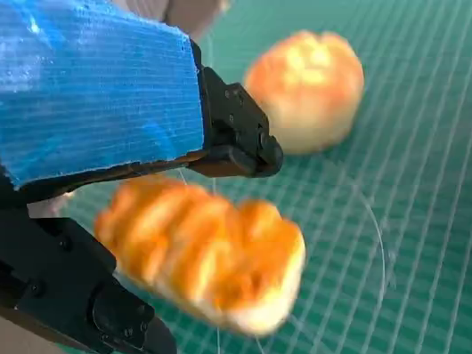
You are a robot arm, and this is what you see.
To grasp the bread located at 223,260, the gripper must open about 5.6 cm.
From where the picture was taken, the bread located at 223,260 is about 15.0 cm away.
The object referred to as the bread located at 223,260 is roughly 10.4 cm long.
